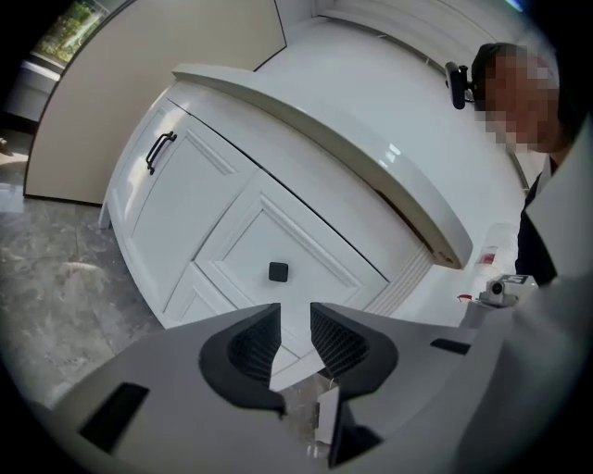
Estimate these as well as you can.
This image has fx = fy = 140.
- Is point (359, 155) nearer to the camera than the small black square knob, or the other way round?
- Of the small black square knob and point (359, 155), the lower depth value goes to point (359, 155).
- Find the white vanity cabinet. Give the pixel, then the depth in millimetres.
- (212, 186), 226 mm
